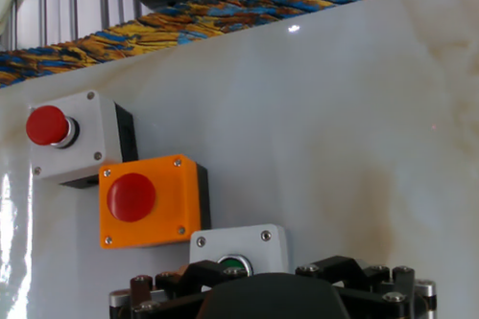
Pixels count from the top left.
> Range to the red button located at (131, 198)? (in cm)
Approximately 35.2 centimetres.
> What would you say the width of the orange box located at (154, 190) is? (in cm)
Approximately 9.7 centimetres.
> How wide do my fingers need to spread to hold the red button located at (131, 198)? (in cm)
Approximately 3.9 centimetres.
